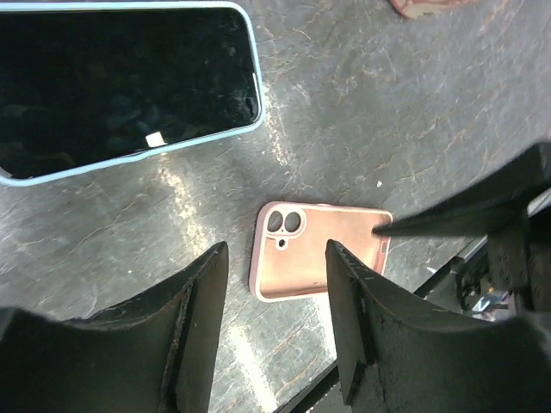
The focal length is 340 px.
<question>Calculate the distance from point (x=87, y=299) to point (x=265, y=385). I need it in m.</question>
<answer>Roughly 0.165 m.</answer>
<question>What's the depth of point (x=265, y=385) in this frame? I need it in m.</question>
<answer>Roughly 0.281 m.</answer>
<question>How far from point (x=419, y=291) is point (x=170, y=189)? I need it in m.</question>
<answer>Roughly 0.328 m.</answer>
<question>Which lies at a shorter distance from the camera: point (x=297, y=209) or point (x=87, y=299)?</question>
<answer>Point (x=87, y=299).</answer>
